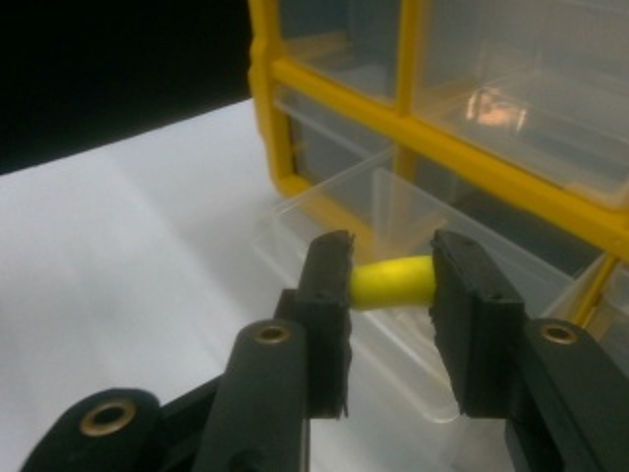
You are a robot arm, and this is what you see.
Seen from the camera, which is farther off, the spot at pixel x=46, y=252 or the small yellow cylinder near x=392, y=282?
The spot at pixel x=46, y=252.
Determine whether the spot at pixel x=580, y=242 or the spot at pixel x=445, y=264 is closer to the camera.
The spot at pixel x=445, y=264.
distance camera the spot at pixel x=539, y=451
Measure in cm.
6.3 centimetres.
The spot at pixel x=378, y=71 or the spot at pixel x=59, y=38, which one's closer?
The spot at pixel x=378, y=71.
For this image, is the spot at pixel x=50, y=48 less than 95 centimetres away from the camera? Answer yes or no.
Yes.
